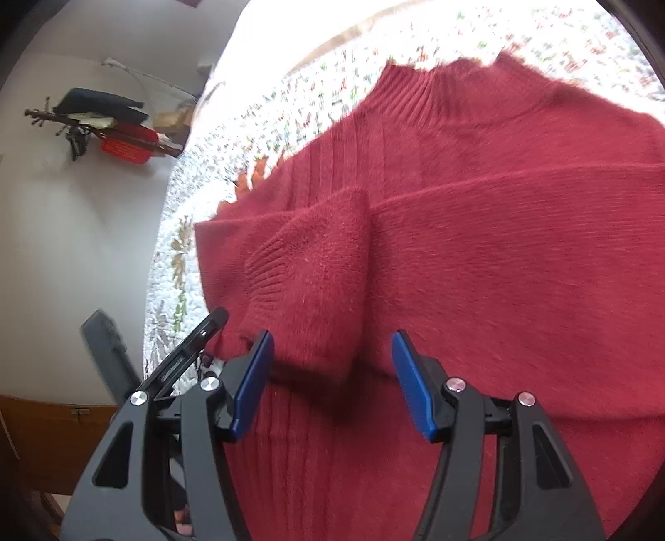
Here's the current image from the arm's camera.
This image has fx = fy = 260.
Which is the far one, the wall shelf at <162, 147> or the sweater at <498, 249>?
The wall shelf, by depth.
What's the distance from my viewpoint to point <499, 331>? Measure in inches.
That's 4 in.
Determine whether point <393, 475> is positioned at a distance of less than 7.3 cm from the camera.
no
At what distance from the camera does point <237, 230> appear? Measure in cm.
It's about 25 cm away.
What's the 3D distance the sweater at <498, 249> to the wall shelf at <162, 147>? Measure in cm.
~213 cm
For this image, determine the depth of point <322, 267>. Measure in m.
Roughly 0.15 m.
